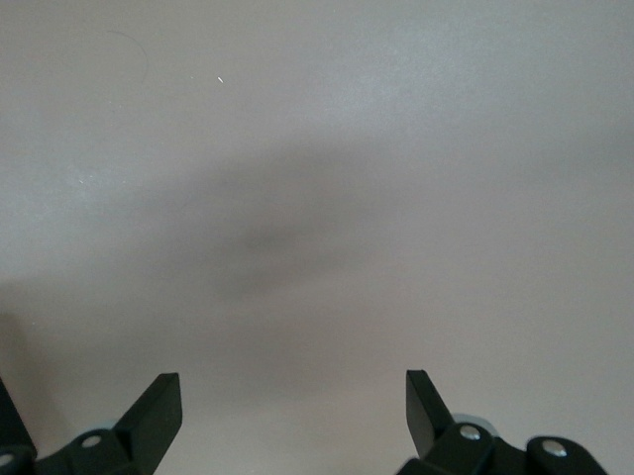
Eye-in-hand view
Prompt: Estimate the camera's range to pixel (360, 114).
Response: Pixel (360, 114) sits about 39.4 cm away.

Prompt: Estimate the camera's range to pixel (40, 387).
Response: Pixel (40, 387) sits about 52.4 cm away.

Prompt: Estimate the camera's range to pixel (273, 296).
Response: Pixel (273, 296) sits about 46.1 cm away.

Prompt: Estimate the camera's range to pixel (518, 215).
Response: Pixel (518, 215) sits about 41.4 cm away.

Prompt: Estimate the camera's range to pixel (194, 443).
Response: Pixel (194, 443) sits about 53.6 cm away.

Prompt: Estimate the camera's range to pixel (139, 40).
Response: Pixel (139, 40) sits about 38.6 cm away.

